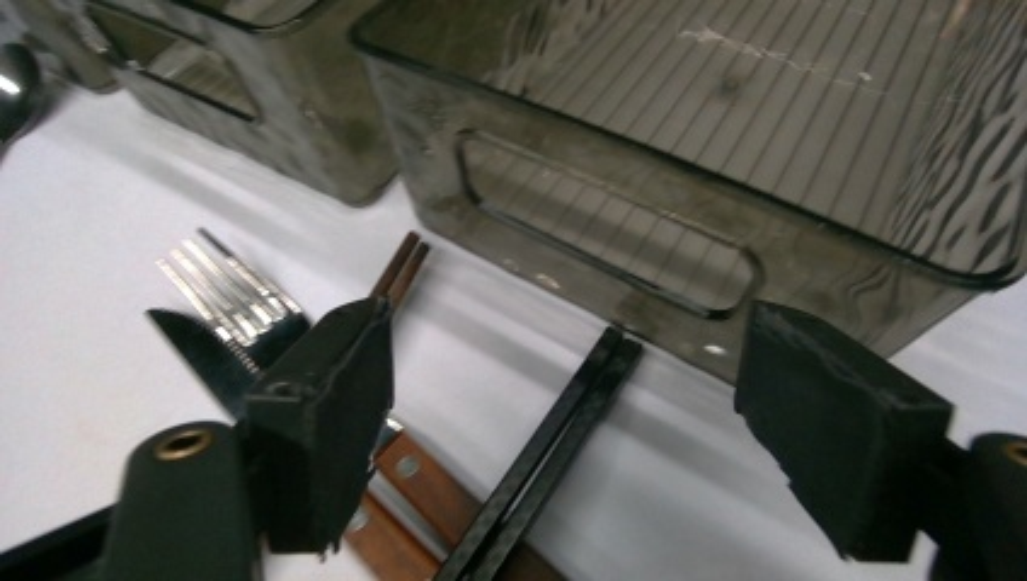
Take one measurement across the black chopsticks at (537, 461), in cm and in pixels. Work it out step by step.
True size ≈ 1.3 cm
Opposite edges: (521, 450), (560, 477)
Size in the image = √((560 − 521)² + (477 − 450)²) = 47 px
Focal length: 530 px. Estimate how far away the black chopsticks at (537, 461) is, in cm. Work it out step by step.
Distance from the camera = focal length × true size ÷ size in the image = 530 × 1.3 ÷ 47 = 14.7 cm
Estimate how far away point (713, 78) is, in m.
0.231
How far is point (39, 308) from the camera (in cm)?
19.8
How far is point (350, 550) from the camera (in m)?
0.145
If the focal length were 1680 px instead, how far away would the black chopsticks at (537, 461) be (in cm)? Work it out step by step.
Distance from the camera = focal length × true size ÷ size in the image = 1680 × 1.3 ÷ 47 = 46.5 cm
